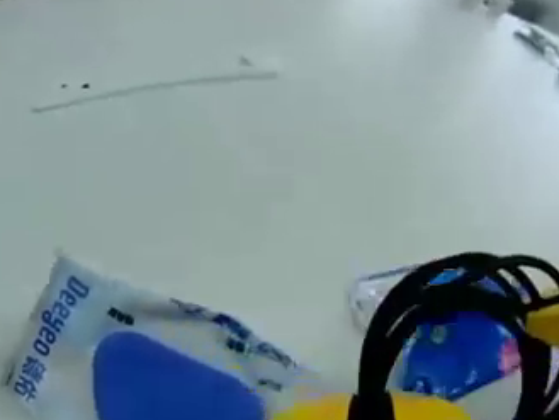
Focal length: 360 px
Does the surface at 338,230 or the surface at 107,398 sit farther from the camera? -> The surface at 338,230
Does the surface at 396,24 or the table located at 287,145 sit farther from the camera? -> The surface at 396,24
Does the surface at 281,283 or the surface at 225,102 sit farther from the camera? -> The surface at 225,102
